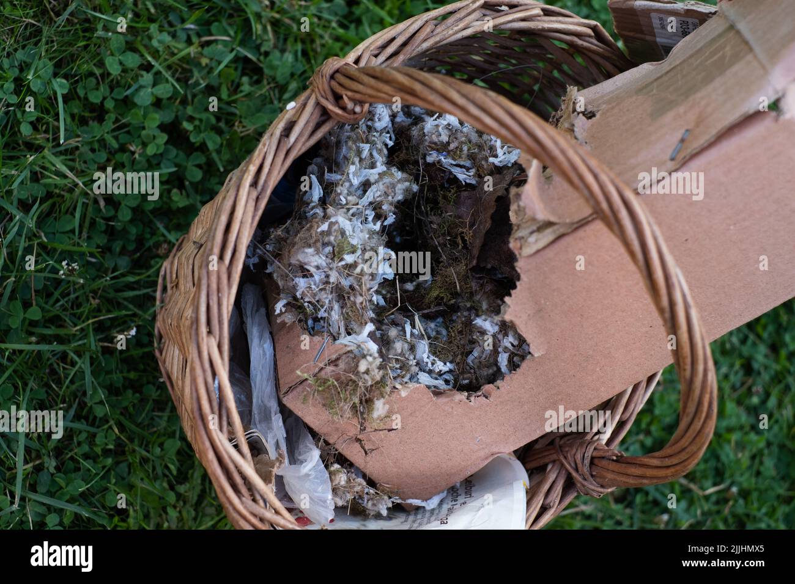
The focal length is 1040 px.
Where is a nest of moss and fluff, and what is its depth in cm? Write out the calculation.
Pixel: (403, 255)
Opposite edges: (389, 107), (413, 383)
Apparent size = √((413 − 389)² + (383 − 107)²) = 277 px
True size ≈ 17.8 cm
Depth = focal length × true size / apparent size = 1040 × 17.8 / 277 = 66.8 cm
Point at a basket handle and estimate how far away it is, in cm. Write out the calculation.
Pixel: (607, 208)
Opposite edges: (337, 58), (709, 439)
Apparent size = √((709 − 337)² + (439 − 58)²) = 532 px
True size ≈ 27.8 cm
Depth = focal length × true size / apparent size = 1040 × 27.8 / 532 = 54.3 cm
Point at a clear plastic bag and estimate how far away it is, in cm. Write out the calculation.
Pixel: (272, 422)
Opposite edges: (241, 293), (317, 522)
Apparent size = √((317 − 241)² + (522 − 293)²) = 241 px
True size ≈ 15.3 cm
Depth = focal length × true size / apparent size = 1040 × 15.3 / 241 = 66.0 cm
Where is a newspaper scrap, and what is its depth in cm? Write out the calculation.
Pixel: (457, 505)
Opposite edges: (298, 521), (525, 489)
Apparent size = √((525 − 298)² + (521 − 489)²) = 229 px
True size ≈ 14.7 cm
Depth = focal length × true size / apparent size = 1040 × 14.7 / 229 = 66.8 cm
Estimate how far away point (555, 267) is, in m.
0.598
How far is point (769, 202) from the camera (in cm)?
58.3
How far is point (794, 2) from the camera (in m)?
0.559
